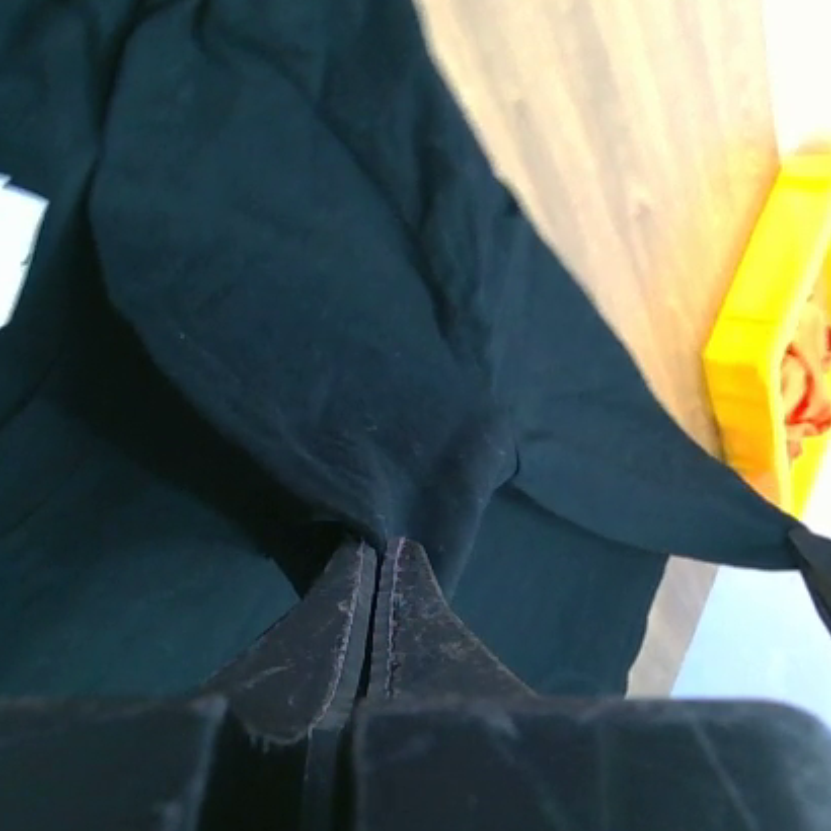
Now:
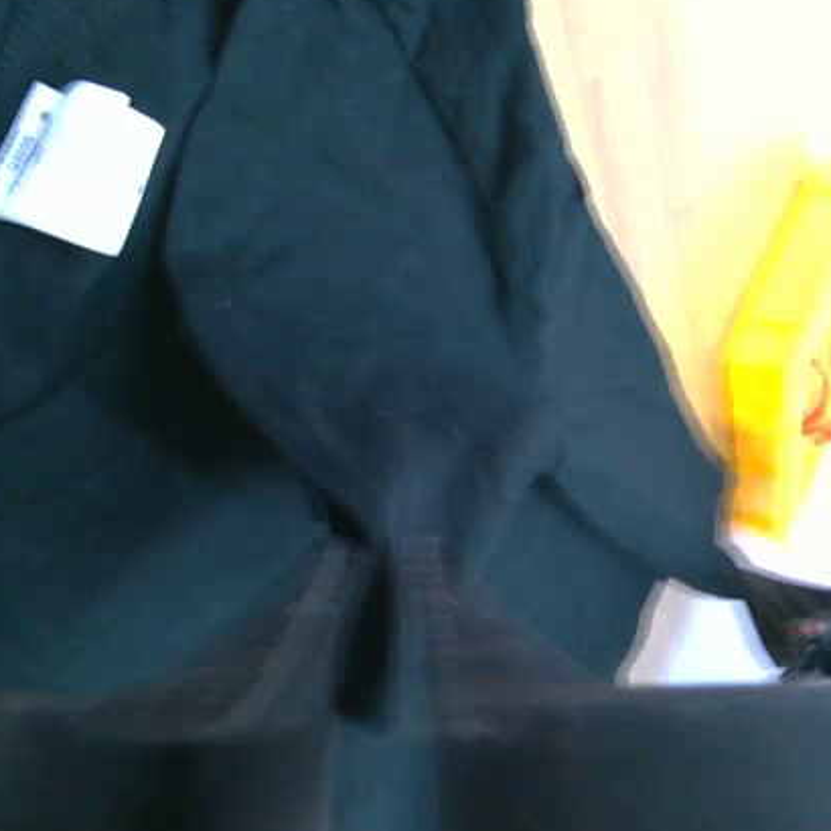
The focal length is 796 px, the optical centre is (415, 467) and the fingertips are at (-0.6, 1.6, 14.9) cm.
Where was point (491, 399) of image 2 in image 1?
[445, 414]
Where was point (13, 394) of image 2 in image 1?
out of view
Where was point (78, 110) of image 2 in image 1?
out of view
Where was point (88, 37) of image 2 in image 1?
out of view
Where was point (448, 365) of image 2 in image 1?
[398, 387]
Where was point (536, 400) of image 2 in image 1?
[490, 412]
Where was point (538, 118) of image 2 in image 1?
[451, 141]
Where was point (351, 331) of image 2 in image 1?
[300, 360]
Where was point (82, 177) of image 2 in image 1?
out of view
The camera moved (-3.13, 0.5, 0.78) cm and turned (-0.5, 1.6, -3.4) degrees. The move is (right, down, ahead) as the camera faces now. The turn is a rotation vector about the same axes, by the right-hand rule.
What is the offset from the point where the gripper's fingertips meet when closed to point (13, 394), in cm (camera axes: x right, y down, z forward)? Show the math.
In image 1: out of view, so can't triangulate
Depth by eye ~ 17.1 cm
Right of the camera = (x - centre x) * depth / focal length = (13 - 415) * 17.1 / 796 = -8.6 cm
Down from the camera = (y - centre y) * depth / focal length = (394 - 467) * 17.1 / 796 = -1.6 cm
From the fingertips = (right, down, depth) - fingertips = (-8.6, -1.6, 17.1) - (-0.6, 1.6, 14.9) = (-8.0, -3.2, 2.2) cm
Would the fingertips close on that exact spot? no
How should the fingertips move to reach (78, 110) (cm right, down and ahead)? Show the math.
In image 1: out of view, so can't triangulate
Depth by eye ~ 15.9 cm
Right of the camera = (x - centre x) * depth / focal length = (78 - 415) * 15.9 / 796 = -6.7 cm
Down from the camera = (y - centre y) * depth / focal length = (110 - 467) * 15.9 / 796 = -7.1 cm
From the fingertips = (right, down, depth) - fingertips = (-6.7, -7.1, 15.9) - (-0.6, 1.6, 14.9) = (-6.1, -8.7, 1.0) cm
Would the fingertips close on that exact spot? no
